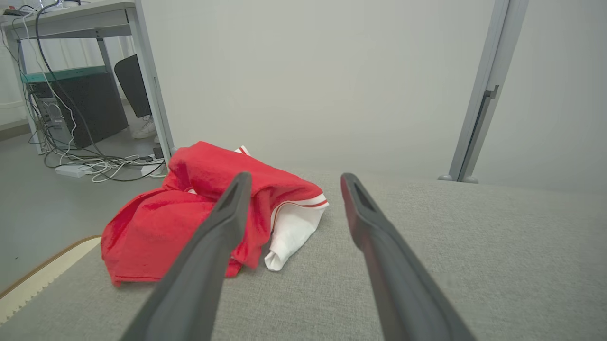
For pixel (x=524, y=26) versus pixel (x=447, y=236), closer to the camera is pixel (x=447, y=236).
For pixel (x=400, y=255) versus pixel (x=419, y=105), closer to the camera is pixel (x=400, y=255).
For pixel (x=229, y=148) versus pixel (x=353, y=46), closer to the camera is pixel (x=353, y=46).
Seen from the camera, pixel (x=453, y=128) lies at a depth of 0.63 m.
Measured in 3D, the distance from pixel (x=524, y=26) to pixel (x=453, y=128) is 0.27 m.
